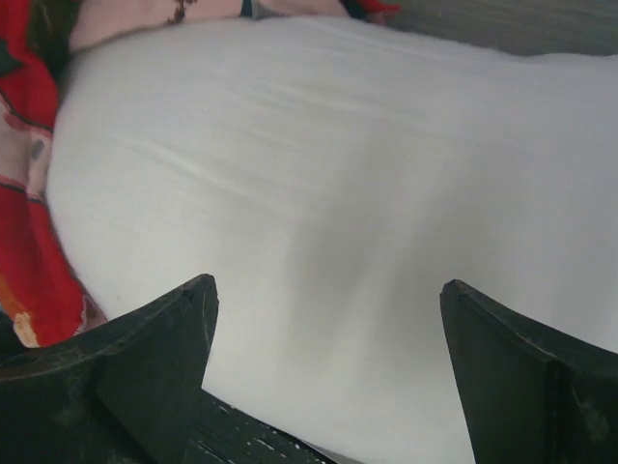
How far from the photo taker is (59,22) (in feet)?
0.972

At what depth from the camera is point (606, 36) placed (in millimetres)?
326

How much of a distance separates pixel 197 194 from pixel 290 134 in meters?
0.065

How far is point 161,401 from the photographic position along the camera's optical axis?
10.4cm

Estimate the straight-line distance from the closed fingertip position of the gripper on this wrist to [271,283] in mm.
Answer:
88

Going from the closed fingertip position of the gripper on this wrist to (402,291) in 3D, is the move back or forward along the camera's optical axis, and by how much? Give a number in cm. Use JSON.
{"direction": "forward", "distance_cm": 6.0}

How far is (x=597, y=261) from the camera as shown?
194mm

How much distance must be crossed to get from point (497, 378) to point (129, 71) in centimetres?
27.9

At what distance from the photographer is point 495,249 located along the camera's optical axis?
0.200 metres

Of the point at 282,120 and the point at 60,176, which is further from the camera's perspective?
the point at 60,176

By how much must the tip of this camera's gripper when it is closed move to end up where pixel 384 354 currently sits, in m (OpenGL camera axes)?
(0.032, -0.043, -0.063)

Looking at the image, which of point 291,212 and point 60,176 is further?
point 60,176

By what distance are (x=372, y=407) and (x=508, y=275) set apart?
9.9 cm

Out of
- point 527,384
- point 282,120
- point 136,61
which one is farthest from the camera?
point 136,61

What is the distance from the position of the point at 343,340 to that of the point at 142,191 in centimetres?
15.2

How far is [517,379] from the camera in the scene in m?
0.084

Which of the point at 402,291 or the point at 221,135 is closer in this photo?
the point at 402,291

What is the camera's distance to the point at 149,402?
0.321ft

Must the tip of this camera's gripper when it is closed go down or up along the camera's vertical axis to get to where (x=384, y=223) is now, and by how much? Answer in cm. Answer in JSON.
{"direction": "up", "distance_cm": 2.4}

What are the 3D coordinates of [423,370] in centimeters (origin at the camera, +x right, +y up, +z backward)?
(5.8, -7.1, -20.8)

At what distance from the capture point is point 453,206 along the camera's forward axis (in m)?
0.206

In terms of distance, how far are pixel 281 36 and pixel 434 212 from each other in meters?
0.139

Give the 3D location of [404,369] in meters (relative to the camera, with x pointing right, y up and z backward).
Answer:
(0.049, -0.071, -0.210)

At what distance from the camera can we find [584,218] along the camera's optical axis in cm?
19.6

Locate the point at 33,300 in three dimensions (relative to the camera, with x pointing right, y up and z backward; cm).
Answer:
(-19.4, -4.8, -30.5)

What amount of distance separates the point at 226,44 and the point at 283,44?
0.123ft

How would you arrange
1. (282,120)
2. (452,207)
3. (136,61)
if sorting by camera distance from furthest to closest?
(136,61) → (282,120) → (452,207)
